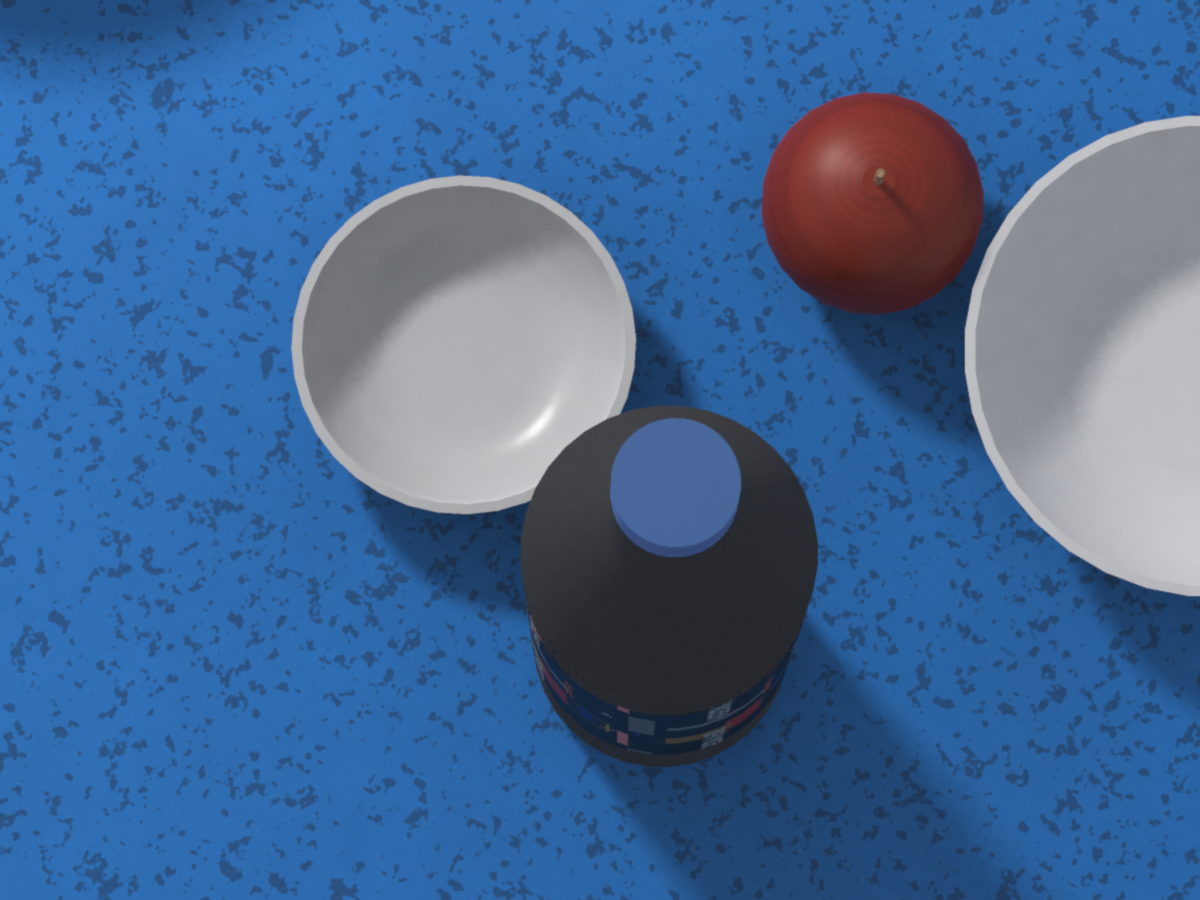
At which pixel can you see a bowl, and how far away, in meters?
[461,342], 1.327 meters

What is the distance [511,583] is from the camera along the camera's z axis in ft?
4.329

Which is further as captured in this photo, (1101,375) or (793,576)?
(1101,375)

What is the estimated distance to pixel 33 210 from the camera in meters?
1.338

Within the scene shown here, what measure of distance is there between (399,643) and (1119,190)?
0.252 m

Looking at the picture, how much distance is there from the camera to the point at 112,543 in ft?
4.336

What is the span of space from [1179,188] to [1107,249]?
0.028 m

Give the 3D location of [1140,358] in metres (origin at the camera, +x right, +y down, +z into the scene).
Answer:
(0.161, -0.027, 1.326)

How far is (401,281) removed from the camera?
132.9 centimetres

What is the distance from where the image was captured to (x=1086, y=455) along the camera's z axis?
1.319 m

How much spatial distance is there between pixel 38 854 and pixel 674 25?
1.028 ft

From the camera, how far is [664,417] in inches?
44.36

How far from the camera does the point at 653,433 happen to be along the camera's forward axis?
1021mm

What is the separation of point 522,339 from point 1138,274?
0.608 ft

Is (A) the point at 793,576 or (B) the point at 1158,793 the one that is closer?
(A) the point at 793,576

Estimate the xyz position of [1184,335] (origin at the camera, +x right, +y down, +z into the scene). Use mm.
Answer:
(175, -34, 1327)

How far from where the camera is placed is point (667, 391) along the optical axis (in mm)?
1329
